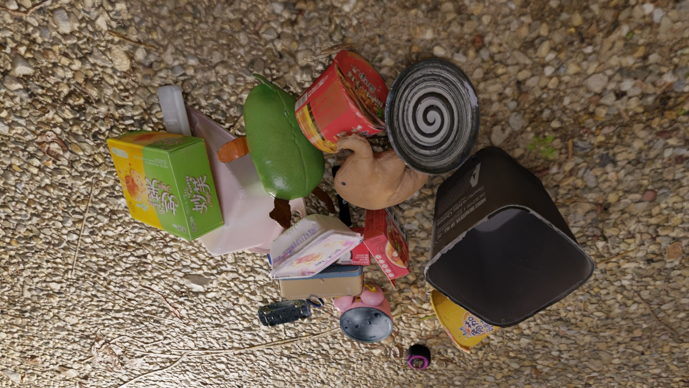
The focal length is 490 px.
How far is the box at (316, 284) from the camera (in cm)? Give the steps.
Edge pixels: (279, 287), (363, 277)
Real span across the view ≈ 17.1 cm
Apparent span = √((363 - 279)² + (287 - 277)²) = 85 px
Distance from the camera = focal length × real span / apparent span = 490 × 17.1 / 85 = 98.6 cm
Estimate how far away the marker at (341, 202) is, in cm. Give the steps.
Edge pixels: (337, 165), (347, 226)
Real span across the view ≈ 11.6 cm
Apparent span = √((347 - 337)² + (226 - 165)²) = 62 px
Distance from the camera = focal length × real span / apparent span = 490 × 11.6 / 62 = 91.7 cm
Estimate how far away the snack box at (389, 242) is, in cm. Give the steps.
Edge pixels: (368, 209), (406, 275)
Real span across the view ≈ 14.0 cm
Apparent span = √((406 - 368)² + (275 - 209)²) = 76 px
Distance from the camera = focal length × real span / apparent span = 490 × 14.0 / 76 = 90.3 cm
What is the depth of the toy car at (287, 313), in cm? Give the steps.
Edge pixels: (258, 317), (310, 306)
Real span across the view ≈ 11.9 cm
Apparent span = √((310 - 258)² + (317 - 306)²) = 53 px
Distance from the camera = focal length × real span / apparent span = 490 × 11.9 / 53 = 110.0 cm
